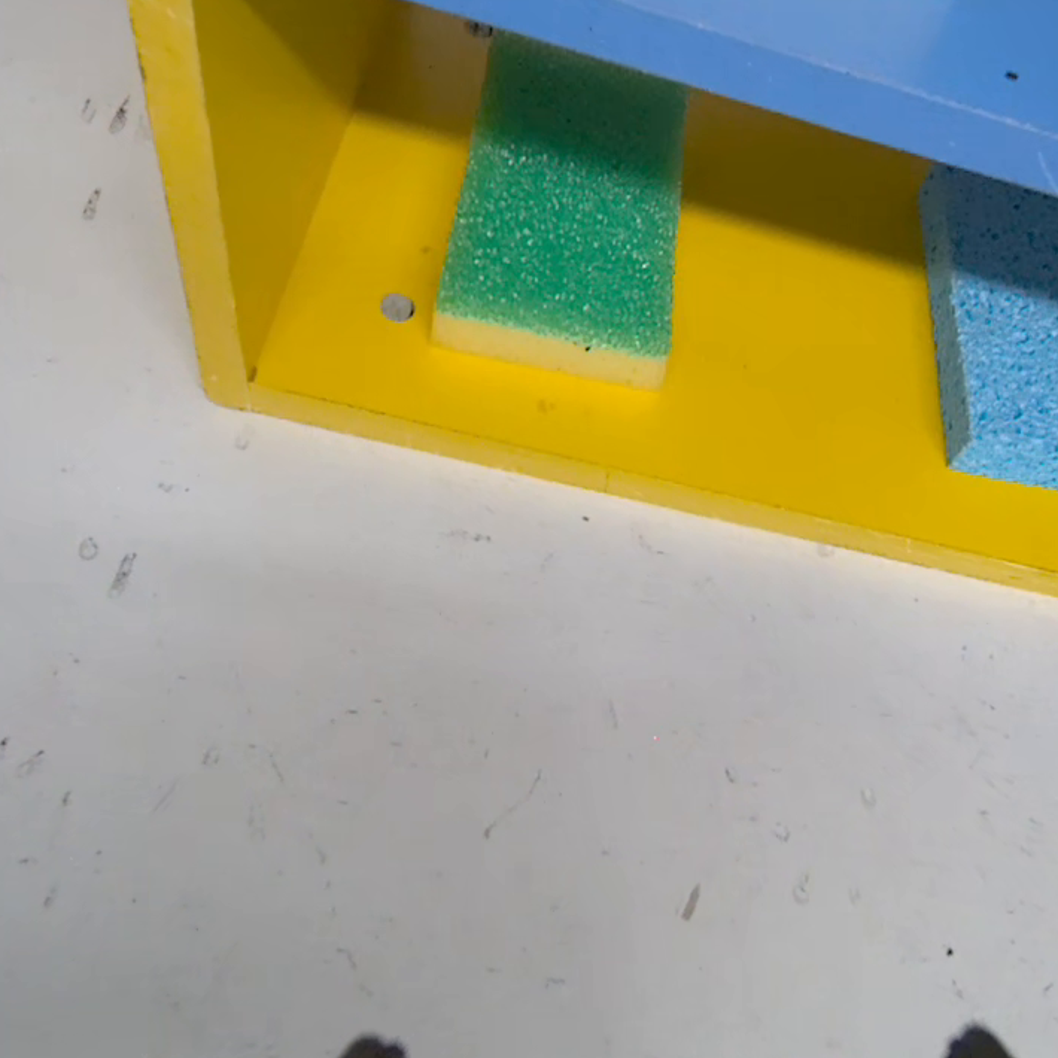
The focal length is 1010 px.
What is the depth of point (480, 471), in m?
0.288
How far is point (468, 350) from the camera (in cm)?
29.0
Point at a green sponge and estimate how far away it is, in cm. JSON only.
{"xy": [558, 219], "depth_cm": 29.8}
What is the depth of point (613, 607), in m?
0.277
